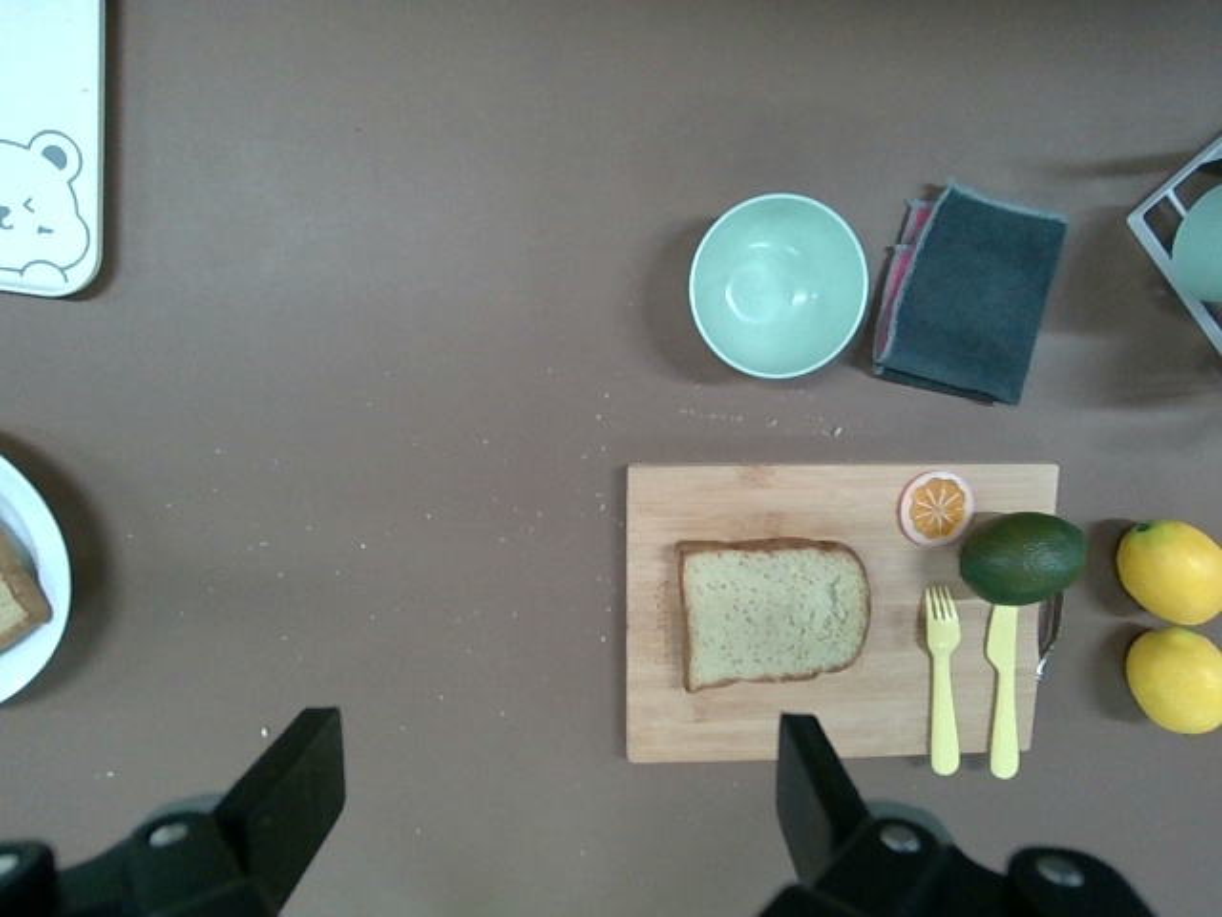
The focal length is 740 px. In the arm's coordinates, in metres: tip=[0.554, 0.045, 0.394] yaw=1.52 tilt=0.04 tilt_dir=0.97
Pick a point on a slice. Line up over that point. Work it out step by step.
Slice: pixel (774, 606)
Spot straight below the gripper: (580, 470)
Error right in the image ≈ 0.142 m
Error up in the image ≈ -0.100 m
Image right, in the arm's axes = (cos(yaw), sin(yaw)) = (cos(1.52), sin(1.52)) = (0.051, 0.999)
Image up, in the arm's axes = (-sin(yaw), cos(yaw)) = (-0.999, 0.051)
Move = error right × image right + error up × image up = 0.142 × (0.051, 0.999) + (-0.100) × (-0.999, 0.051) = (0.107, 0.137) m
New position = tip + move = (0.554, 0.045) + (0.107, 0.137) = (0.661, 0.182) m
Length of the move = √(0.107² + 0.137²) = 0.174 m
Lined up to begin with (within 0.02 m)? 0.174 ≥ 0.02, so no
